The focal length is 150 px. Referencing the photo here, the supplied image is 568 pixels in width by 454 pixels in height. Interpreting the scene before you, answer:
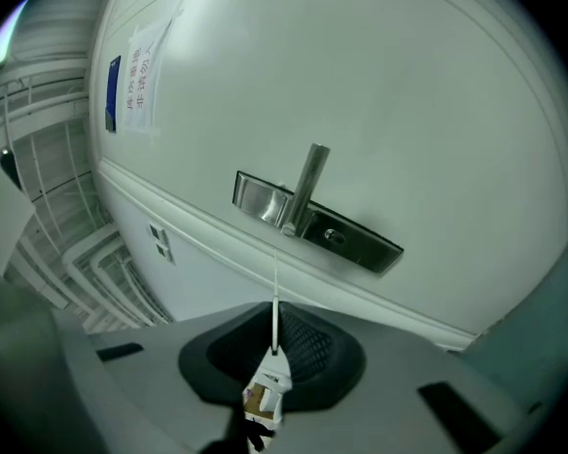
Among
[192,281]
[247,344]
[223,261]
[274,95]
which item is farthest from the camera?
[192,281]

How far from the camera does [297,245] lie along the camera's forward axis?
0.289 m

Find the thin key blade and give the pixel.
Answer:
(276,297)

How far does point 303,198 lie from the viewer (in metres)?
0.175

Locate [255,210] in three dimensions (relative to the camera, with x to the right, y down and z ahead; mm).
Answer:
(-52, -30, 265)

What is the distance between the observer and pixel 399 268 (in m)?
0.245

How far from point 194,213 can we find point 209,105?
9.62 inches

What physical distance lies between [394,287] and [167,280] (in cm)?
106.5

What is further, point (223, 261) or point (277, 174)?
point (223, 261)

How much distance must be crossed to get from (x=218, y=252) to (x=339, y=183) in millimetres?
310

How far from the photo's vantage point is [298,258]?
307mm

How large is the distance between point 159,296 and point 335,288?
179.4 centimetres

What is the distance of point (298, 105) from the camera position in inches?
6.68

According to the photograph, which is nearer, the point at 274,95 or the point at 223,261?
the point at 274,95

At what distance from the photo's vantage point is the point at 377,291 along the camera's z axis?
0.945 feet

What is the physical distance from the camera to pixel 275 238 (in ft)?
0.973

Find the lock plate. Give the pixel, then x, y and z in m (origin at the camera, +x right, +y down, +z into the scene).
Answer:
(353, 243), at (0.120, 0.028, 0.241)

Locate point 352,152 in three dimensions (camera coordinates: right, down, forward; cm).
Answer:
(9.5, -10.3, 18.2)

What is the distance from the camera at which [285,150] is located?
20.7 centimetres

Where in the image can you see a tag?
(266, 399)
